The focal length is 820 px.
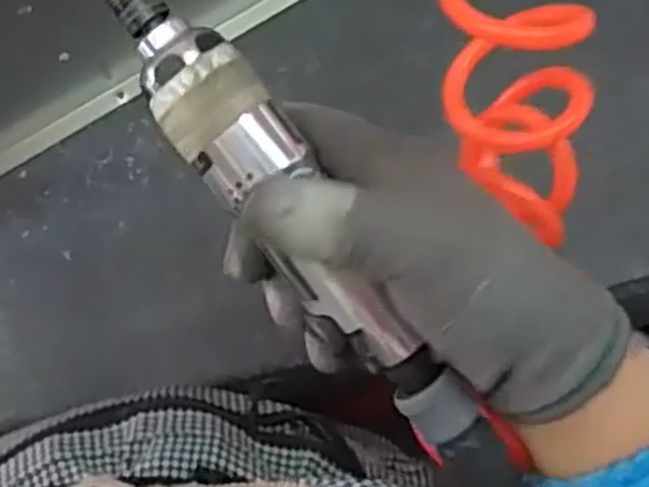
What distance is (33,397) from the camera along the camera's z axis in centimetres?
53.3

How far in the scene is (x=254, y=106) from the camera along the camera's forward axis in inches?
11.77

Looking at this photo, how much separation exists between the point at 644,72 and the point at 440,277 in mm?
405

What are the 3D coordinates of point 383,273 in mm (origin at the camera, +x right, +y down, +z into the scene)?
(19, 9, 278)

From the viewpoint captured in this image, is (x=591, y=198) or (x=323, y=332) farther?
(x=591, y=198)

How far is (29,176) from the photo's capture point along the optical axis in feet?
1.814

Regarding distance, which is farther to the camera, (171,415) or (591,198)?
(591,198)

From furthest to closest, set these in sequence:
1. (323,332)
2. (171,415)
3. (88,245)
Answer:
(88,245) → (171,415) → (323,332)

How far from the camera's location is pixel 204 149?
0.975 ft

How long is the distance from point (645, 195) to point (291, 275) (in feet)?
1.214

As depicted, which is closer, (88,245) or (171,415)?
(171,415)

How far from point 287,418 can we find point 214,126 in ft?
0.659

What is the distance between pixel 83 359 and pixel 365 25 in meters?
0.310

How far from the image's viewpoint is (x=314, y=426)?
0.438 metres

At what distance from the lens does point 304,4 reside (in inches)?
23.46

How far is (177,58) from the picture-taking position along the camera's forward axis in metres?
0.294

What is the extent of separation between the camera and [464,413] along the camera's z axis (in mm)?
320

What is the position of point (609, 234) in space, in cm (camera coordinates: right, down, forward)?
(19.2, -0.8, 58.2)

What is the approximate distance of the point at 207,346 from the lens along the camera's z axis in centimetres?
55.0

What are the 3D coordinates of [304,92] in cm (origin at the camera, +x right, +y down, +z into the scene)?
(-1.5, -10.9, 57.9)

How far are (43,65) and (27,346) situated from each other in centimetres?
21.9

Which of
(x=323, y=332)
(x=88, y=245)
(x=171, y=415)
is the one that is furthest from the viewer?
(x=88, y=245)

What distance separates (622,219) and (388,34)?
207 millimetres
